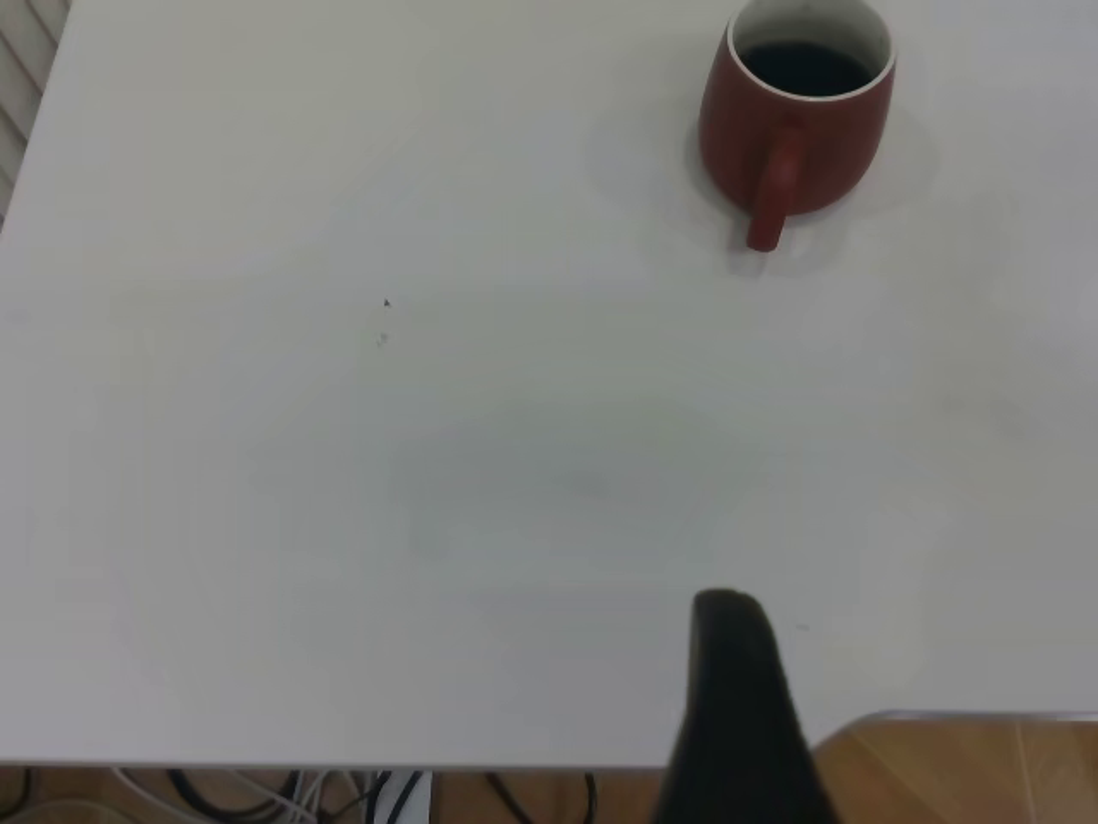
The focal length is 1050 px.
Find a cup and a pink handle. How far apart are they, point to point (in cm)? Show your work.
Cup: pixel (807, 146), depth ≈ 49.7 cm
Pink handle: pixel (779, 179), depth ≈ 49.8 cm
Offset in the image plane ≈ 2.0 cm
Depth offset = 49.8 − 49.7 = 0.1 cm
Straight-line distance = √(offset in the image plane² + depth offset²) = √(2.0² + 0.1²) = 2.0 cm
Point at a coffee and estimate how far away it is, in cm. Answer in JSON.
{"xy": [807, 69], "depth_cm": 54.9}
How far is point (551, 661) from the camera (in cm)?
46.9
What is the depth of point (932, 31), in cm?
62.5
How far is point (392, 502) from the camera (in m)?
0.504
